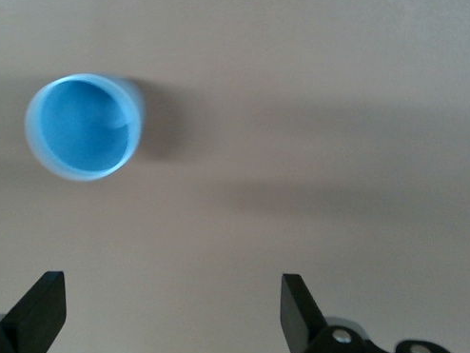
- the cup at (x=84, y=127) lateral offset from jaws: 10 centimetres left
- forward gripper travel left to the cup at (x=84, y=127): 21 centimetres
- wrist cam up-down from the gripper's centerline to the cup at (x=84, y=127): 6 centimetres up
